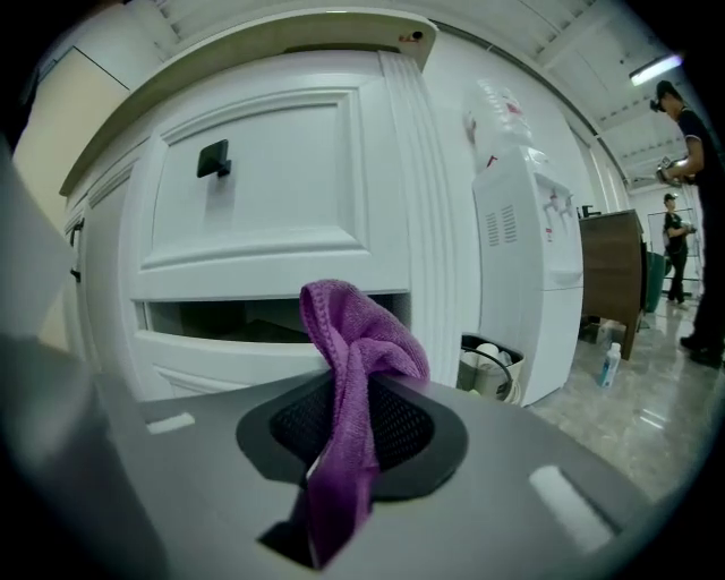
1. Which has the lower depth value, the cloth at 354,339 or the surface at 485,358? Answer in a sentence.
Between the surface at 485,358 and the cloth at 354,339, the nearer to the camera turns out to be the cloth at 354,339.
2. Depth-wise, which is further back, the surface at 297,419 or the small bin at 494,368? Answer in a sentence.
In this photo, of the surface at 297,419 and the small bin at 494,368, the more distant one is the small bin at 494,368.
3. Say the depth of the surface at 369,232. [cm] Answer in a sentence.
From the viewpoint of this photo, the surface at 369,232 is 12.1 cm away.
